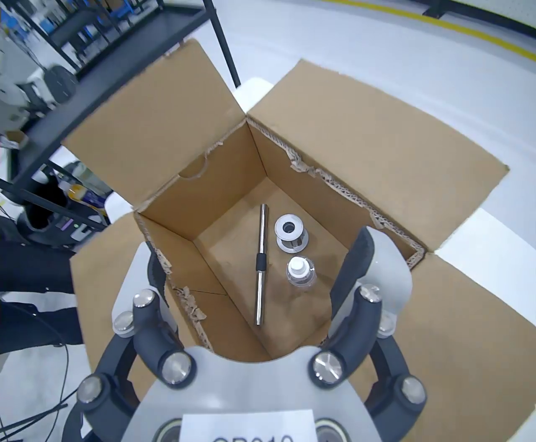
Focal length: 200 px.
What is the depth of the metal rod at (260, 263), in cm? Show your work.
Physical size ~ 21.6 cm
Opposite edges: (259, 325), (262, 204)
Size in pixels = sqrt((262 - 259)**2 + (325 - 204)**2) = 121 px
Distance from the camera = focal length * physical size / size in pixels = 200 * 21.6 / 121 = 35.7 cm
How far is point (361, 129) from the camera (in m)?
0.239
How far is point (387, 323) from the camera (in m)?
0.078
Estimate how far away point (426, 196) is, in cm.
19.6
